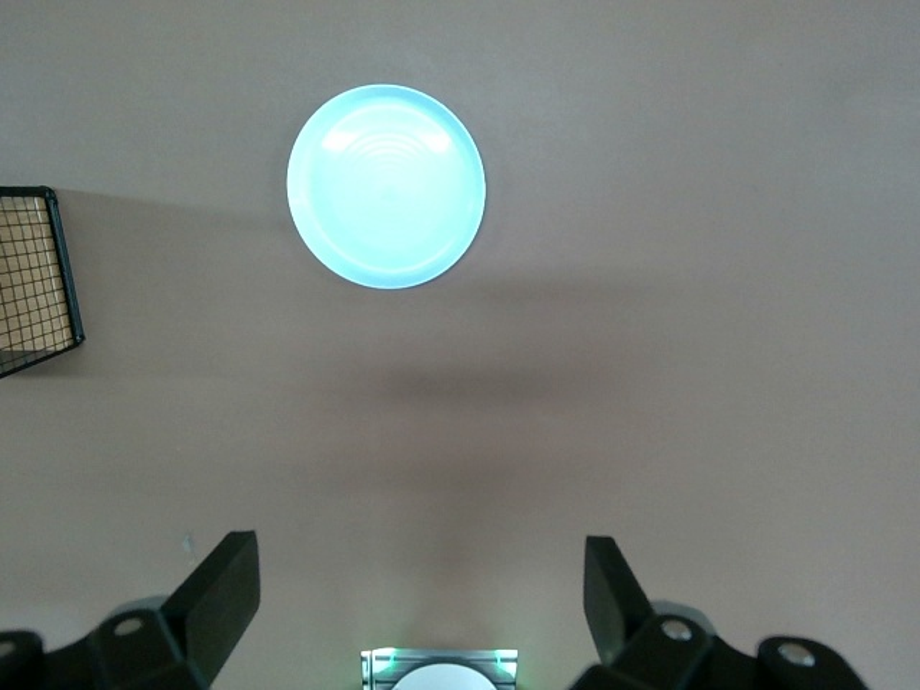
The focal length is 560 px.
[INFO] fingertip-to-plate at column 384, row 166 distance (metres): 0.439
